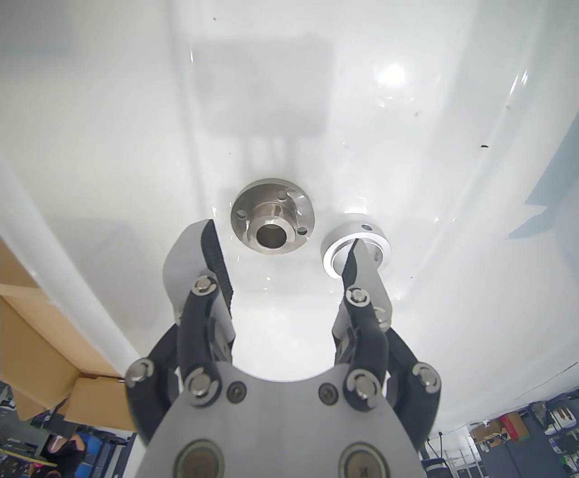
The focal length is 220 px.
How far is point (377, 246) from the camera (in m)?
0.153
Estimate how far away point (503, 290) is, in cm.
20.3
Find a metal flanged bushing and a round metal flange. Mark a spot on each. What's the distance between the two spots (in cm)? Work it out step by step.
Metal flanged bushing: at (272, 213), depth ≈ 12.6 cm
Round metal flange: at (336, 244), depth ≈ 15.3 cm
Gap across the image ≈ 4.8 cm
Depth gap = 15.3 - 12.6 = 2.7 cm
Straight-line distance = √(gap across the image² + depth gap²) = √(4.8² + 2.7²) = 5.5 cm
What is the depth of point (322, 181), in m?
0.136
